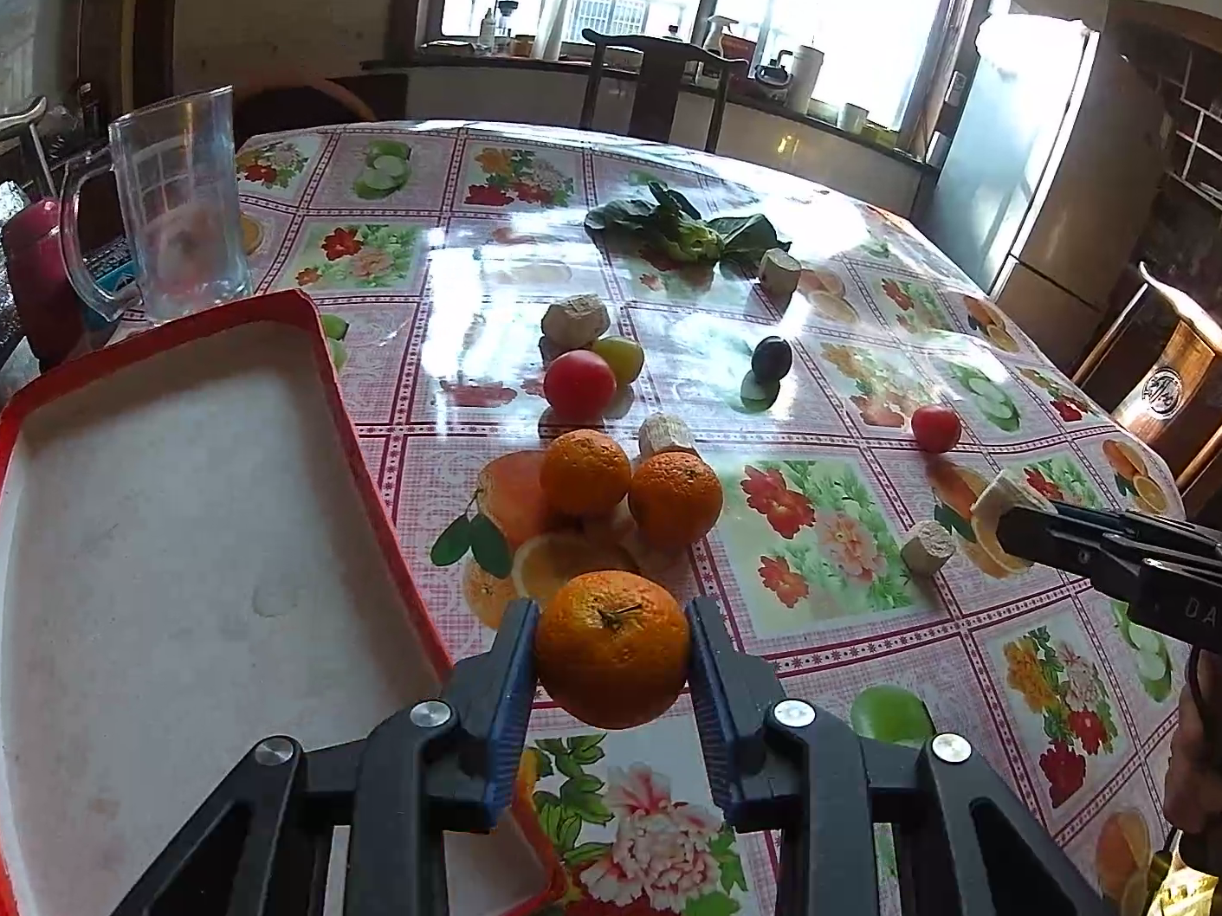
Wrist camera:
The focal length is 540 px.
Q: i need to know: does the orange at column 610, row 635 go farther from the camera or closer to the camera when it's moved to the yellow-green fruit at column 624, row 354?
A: farther
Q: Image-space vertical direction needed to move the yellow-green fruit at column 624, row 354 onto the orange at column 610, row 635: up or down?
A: down
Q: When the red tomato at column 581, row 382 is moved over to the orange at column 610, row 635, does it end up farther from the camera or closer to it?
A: closer
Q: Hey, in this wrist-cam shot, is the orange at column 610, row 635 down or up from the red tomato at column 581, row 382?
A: down
